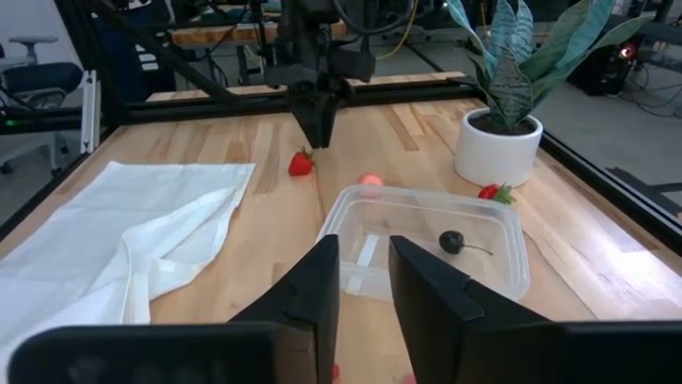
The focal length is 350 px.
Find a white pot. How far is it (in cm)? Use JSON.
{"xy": [493, 156], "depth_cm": 43.3}
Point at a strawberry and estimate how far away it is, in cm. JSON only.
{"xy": [302, 164], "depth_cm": 49.4}
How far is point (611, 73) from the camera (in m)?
3.152
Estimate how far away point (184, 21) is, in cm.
163.1
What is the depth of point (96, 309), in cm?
29.4
